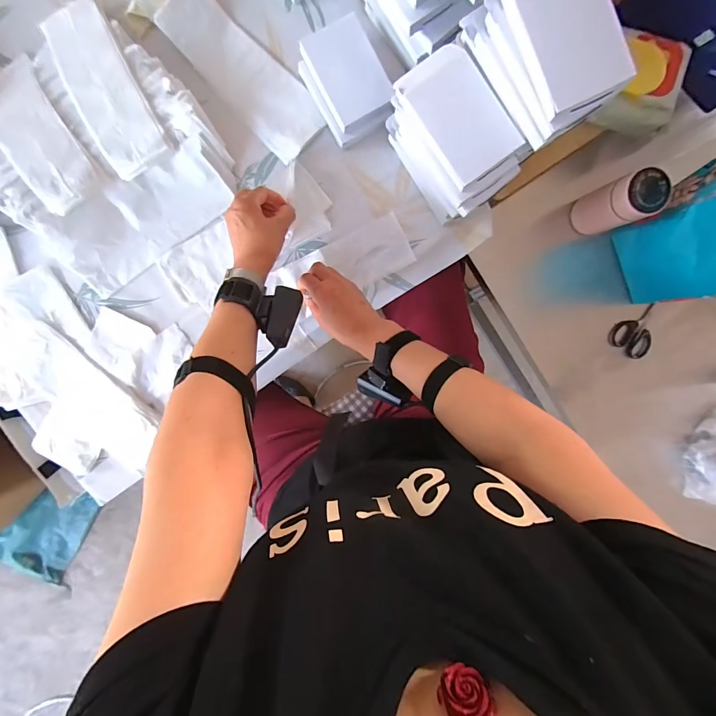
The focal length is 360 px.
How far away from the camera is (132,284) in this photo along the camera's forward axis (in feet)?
1.82

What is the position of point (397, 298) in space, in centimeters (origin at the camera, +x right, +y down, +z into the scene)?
(6.4, -9.5, 58.0)

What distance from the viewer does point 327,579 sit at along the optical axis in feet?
0.76

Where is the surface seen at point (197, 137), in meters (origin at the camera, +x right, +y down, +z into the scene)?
(-0.216, -0.295, 0.486)

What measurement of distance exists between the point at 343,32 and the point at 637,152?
545 mm

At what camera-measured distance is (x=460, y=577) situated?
0.705ft

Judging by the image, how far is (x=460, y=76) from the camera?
1.366 feet

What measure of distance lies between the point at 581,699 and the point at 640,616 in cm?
6.0

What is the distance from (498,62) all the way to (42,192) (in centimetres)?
57.3

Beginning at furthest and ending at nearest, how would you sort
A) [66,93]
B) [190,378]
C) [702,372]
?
[702,372]
[66,93]
[190,378]

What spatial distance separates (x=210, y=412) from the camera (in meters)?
0.33

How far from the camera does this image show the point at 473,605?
199mm

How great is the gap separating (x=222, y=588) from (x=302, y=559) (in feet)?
0.18

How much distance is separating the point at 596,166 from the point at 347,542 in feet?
2.46

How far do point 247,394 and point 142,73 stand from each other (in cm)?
45.0

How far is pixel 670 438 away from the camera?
67.8 centimetres

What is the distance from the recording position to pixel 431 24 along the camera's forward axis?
47.1cm

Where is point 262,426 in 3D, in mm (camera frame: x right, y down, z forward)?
(-151, 109, 577)

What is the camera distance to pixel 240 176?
540 mm

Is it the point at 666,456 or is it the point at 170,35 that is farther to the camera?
the point at 666,456

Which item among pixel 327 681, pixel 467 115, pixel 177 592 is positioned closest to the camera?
pixel 327 681

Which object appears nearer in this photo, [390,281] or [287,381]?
[390,281]

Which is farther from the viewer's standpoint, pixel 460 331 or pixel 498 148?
pixel 460 331
